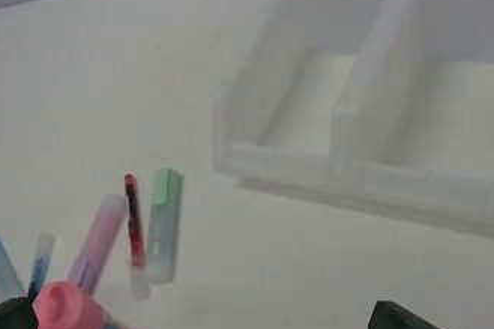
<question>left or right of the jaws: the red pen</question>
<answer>The red pen? left.</answer>
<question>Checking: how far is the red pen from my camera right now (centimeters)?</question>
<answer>I'd say 53.4 cm.</answer>
